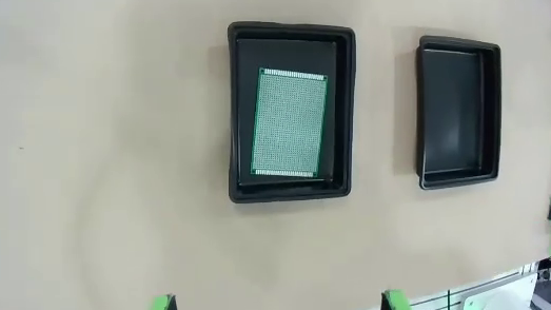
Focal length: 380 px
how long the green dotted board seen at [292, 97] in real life About 0.120 m
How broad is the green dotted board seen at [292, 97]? About 0.079 m
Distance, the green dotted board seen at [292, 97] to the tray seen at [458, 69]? About 0.236 m
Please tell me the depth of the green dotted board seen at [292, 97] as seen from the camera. About 0.422 m
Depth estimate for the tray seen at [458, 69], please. About 0.457 m
